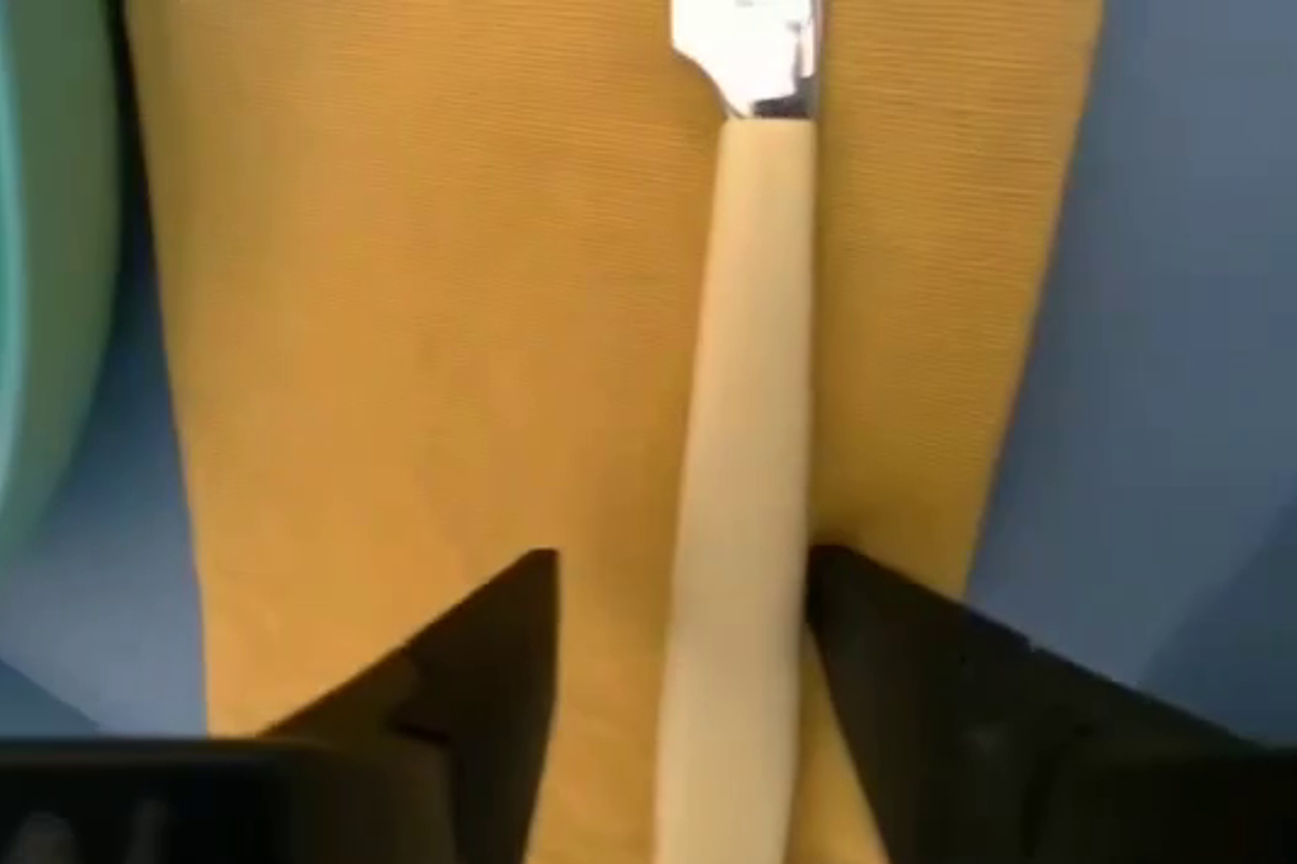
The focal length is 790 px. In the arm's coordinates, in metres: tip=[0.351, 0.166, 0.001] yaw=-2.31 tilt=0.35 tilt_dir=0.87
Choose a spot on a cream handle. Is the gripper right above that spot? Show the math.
Cream handle: at (740, 490)
Spot straight below the gripper: (686, 575)
Gap right in the picture: about 0.009 m
Gap up in the picture: about 0.020 m
Picture right, in the arm's axes = (cos(yaw), sin(yaw)) = (cos(-2.31), sin(-2.31)) = (-0.674, -0.739)
Picture up, in the arm's axes = (-sin(yaw), cos(yaw)) = (0.739, -0.674)
Move = gap right * picture right + gap up * picture up = 0.009 * (-0.674, -0.739) + 0.020 * (0.739, -0.674) = (0.009, -0.020) m
Goal = tip + move = (0.351, 0.166) + (0.009, -0.020) = (0.360, 0.146) m
Length of the move = sqrt(0.009^2 + (-0.020)^2) = 0.022 m
Lined up (within 0.02 m)? 0.022 >= 0.02, so no
